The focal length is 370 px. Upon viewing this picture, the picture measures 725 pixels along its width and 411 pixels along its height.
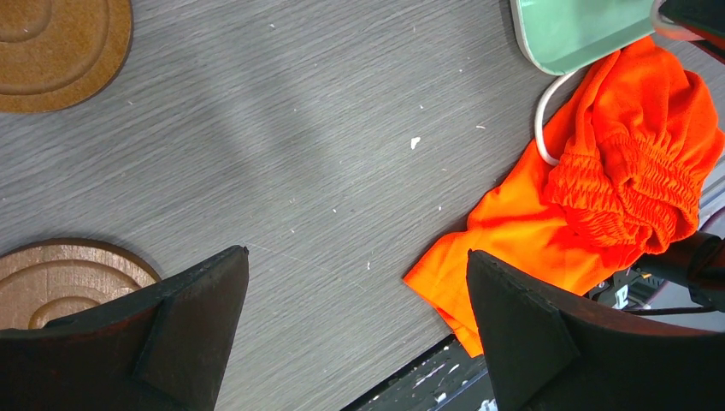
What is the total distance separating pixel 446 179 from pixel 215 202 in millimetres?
183

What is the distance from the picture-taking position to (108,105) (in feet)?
0.68

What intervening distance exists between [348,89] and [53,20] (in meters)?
0.17

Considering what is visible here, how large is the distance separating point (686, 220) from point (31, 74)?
1.664ft

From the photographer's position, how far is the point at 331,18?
24.3 cm

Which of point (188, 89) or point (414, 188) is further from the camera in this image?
point (414, 188)

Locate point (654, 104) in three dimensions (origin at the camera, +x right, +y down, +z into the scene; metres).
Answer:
(0.261, -0.092, 0.326)

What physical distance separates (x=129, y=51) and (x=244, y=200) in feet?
0.35

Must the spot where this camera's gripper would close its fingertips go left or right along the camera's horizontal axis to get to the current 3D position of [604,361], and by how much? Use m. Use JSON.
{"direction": "right", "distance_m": 0.045}

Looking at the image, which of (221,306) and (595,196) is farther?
(595,196)

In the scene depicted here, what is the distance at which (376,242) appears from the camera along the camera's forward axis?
0.988 feet

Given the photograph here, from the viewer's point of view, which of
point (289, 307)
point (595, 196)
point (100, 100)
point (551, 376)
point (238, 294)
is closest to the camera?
point (551, 376)

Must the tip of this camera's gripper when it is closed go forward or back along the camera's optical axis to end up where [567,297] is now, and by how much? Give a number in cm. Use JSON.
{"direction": "back", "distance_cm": 5.9}

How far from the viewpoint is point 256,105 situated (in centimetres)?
23.9

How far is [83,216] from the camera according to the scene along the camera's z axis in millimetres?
217

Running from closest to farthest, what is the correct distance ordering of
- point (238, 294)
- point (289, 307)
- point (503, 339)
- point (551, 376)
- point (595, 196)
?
point (551, 376), point (503, 339), point (238, 294), point (289, 307), point (595, 196)

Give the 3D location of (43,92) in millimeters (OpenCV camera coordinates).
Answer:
(-164, -59, 188)

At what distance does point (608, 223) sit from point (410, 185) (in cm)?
18.4

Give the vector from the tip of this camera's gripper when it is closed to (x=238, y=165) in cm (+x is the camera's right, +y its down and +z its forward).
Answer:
(-7.9, -4.6, 9.5)

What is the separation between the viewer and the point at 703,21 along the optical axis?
25.8cm

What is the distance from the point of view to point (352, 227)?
0.948 ft

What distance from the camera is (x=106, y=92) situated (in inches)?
8.12

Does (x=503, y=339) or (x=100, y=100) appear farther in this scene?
(x=100, y=100)

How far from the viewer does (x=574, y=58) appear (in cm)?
32.1

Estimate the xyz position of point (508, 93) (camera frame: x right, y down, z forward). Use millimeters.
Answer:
(125, -98, 315)

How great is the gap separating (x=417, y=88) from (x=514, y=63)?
9.6cm

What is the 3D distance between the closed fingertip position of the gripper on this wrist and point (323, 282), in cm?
15.0
